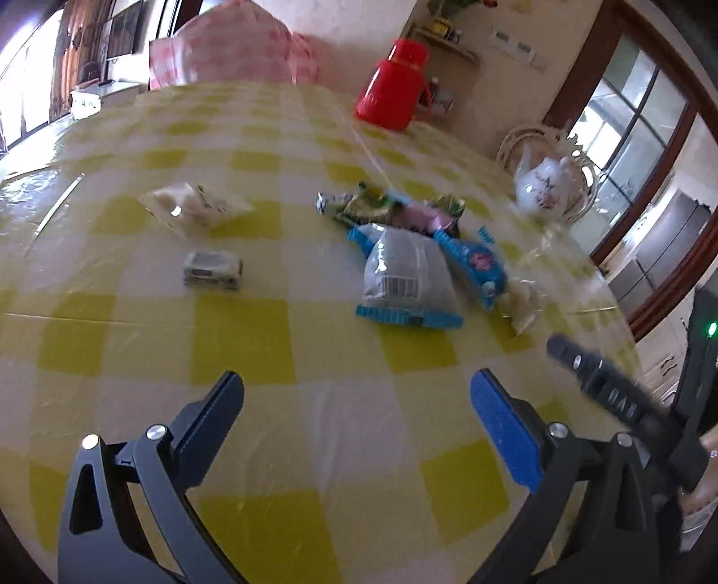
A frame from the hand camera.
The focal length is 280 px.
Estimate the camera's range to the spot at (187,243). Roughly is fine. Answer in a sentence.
I'd estimate 17 centimeters.

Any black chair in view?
No

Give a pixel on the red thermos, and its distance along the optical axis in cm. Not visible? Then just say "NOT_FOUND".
(395,90), 50 centimeters

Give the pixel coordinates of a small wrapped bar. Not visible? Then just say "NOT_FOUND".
(212,271)

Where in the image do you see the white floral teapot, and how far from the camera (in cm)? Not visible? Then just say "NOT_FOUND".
(545,187), 46 centimeters

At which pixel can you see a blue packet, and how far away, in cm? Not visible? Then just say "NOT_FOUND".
(476,265), 21 centimeters

